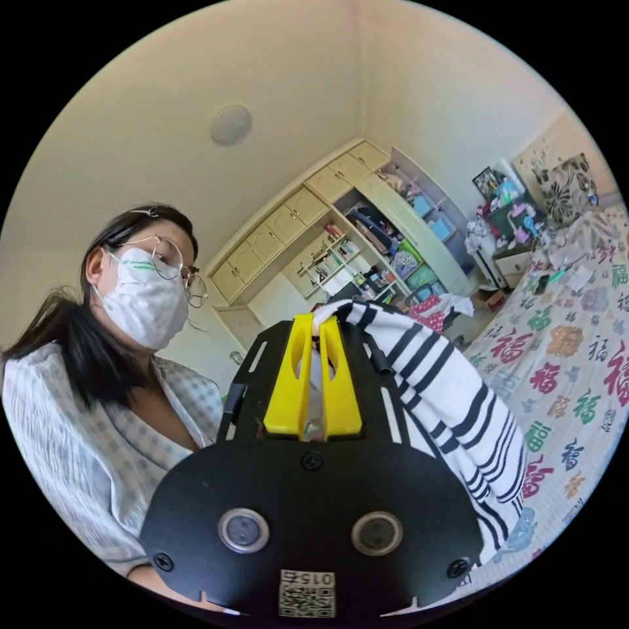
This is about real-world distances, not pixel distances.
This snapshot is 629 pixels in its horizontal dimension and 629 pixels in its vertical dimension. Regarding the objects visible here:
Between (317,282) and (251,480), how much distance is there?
3.093 metres

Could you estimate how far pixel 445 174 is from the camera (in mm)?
1538

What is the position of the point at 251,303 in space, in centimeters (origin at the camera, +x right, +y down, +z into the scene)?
(-122.4, -31.3, 339.8)

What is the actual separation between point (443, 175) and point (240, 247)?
3.172m

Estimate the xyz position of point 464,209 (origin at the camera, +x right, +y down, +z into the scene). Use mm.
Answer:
(1974, -1444, 1695)

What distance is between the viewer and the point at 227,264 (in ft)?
9.160

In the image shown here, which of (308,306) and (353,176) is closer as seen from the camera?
(353,176)

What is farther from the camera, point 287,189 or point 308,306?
point 308,306

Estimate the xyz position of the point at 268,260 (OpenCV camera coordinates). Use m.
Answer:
(-0.719, -0.903, 2.694)

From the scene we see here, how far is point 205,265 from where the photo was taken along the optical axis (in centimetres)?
269.5

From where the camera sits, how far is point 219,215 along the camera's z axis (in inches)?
82.77

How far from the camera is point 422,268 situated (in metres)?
2.254

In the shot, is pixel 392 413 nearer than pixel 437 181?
Yes

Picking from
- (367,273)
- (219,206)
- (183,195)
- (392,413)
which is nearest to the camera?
(392,413)

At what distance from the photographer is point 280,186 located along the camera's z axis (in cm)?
234.3

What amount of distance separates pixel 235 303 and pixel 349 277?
196.9cm

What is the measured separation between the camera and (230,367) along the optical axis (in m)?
1.970

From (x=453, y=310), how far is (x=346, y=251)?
2.138 meters

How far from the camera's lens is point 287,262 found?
3.137 meters

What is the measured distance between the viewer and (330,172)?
7.490ft

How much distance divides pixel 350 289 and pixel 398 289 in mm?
753

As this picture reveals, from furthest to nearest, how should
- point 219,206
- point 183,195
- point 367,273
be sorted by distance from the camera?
point 367,273 → point 219,206 → point 183,195

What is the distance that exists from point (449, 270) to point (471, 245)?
2.317 ft
